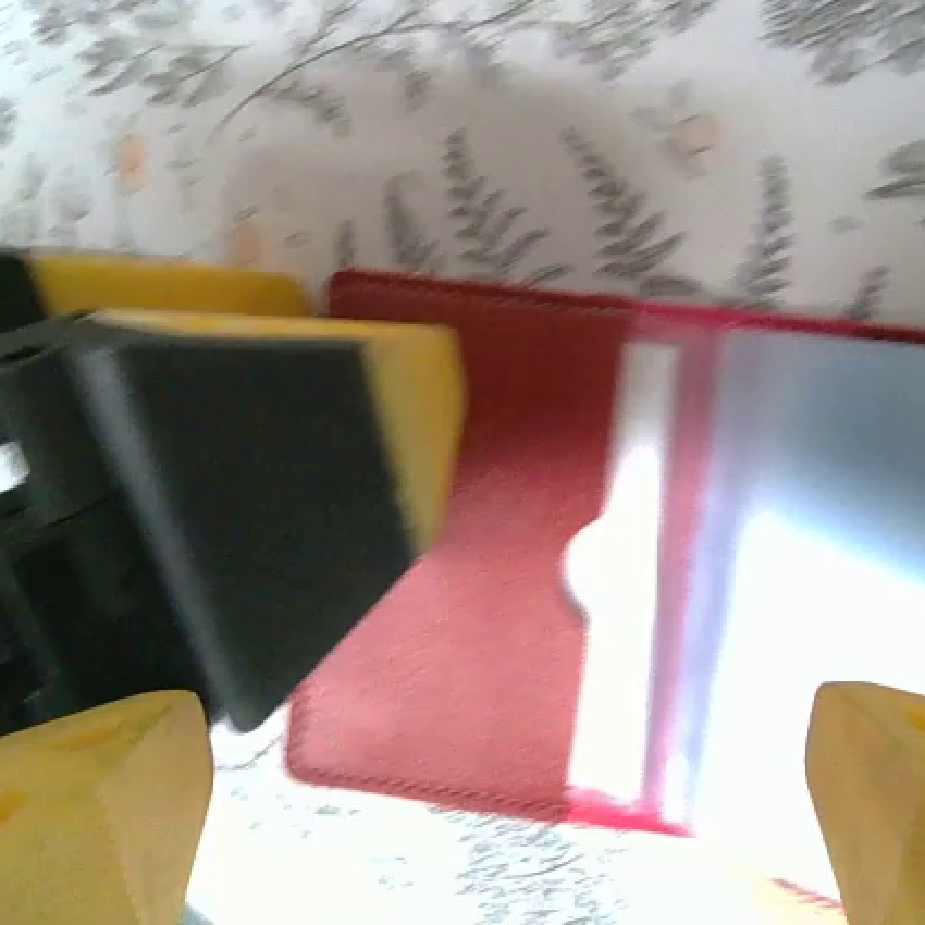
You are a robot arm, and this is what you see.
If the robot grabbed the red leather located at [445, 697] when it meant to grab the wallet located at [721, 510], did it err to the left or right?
left
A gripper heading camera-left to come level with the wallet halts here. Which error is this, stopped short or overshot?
overshot
